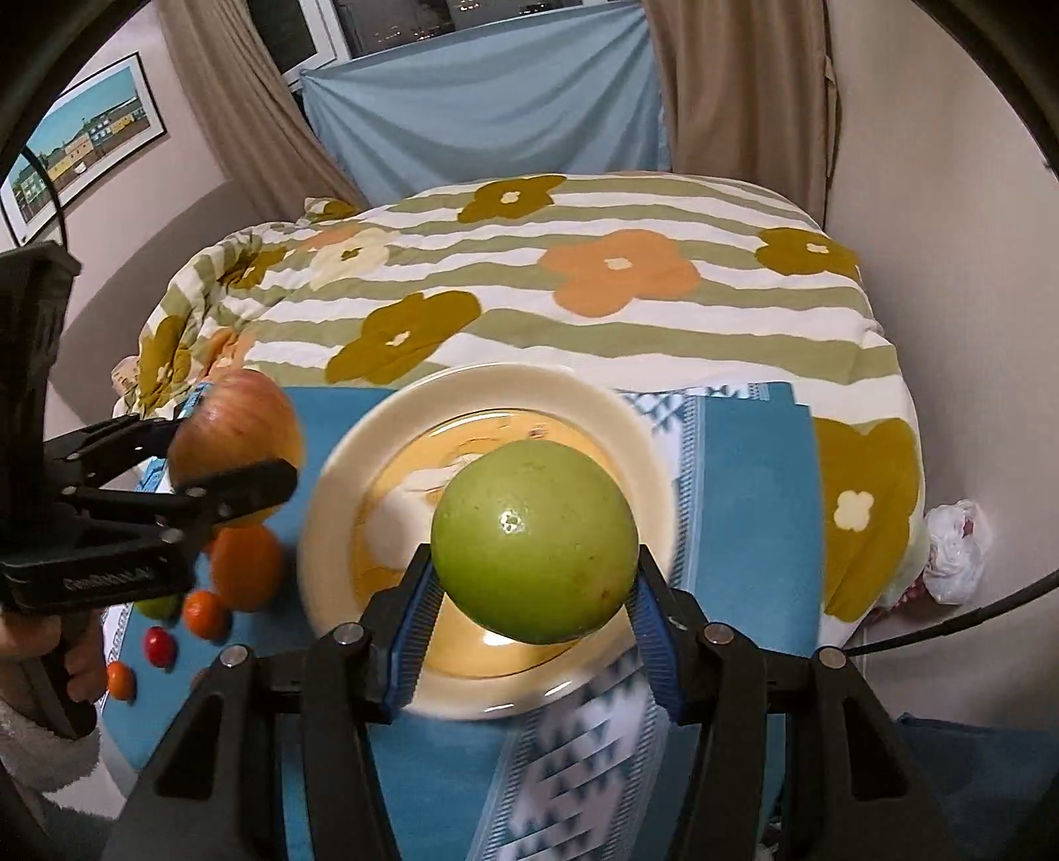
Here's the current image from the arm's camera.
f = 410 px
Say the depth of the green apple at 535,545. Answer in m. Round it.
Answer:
0.09 m
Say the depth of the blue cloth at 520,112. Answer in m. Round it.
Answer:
1.02 m
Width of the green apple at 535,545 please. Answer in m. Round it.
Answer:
0.05 m
